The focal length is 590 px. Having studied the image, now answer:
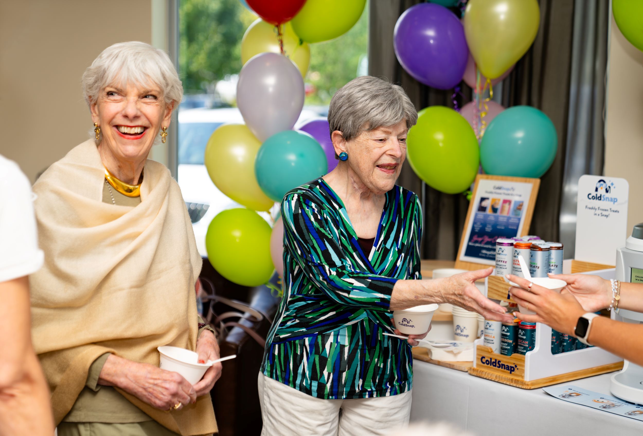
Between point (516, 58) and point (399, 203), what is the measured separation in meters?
1.37

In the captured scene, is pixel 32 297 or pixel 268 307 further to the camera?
pixel 268 307

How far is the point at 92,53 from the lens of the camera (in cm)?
389

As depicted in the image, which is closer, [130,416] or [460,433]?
[130,416]

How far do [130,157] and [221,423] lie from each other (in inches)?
70.0

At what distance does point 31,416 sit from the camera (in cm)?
80

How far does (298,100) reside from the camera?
9.15 ft

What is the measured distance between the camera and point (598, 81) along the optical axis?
279cm

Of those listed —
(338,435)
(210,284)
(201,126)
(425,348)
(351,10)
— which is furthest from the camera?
(201,126)

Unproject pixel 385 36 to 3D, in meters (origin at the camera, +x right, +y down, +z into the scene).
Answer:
(0.36, -1.02, 3.36)

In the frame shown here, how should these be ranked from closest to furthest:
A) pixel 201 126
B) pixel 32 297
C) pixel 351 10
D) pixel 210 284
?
pixel 32 297 → pixel 351 10 → pixel 210 284 → pixel 201 126

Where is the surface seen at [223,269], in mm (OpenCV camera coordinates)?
(-486, 257, 2951)

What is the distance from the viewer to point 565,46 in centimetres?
283

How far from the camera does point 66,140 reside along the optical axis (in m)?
3.96

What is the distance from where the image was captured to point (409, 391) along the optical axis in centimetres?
170

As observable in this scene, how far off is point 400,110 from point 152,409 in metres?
0.99

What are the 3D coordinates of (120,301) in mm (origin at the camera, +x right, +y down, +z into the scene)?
(-478, 199, 1412)

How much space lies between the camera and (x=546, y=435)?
1.79 meters

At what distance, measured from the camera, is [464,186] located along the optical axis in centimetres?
283

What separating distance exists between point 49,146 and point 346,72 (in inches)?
84.2

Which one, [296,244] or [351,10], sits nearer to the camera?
[296,244]

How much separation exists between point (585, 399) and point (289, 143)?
1.46m

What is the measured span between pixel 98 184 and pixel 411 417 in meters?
1.36
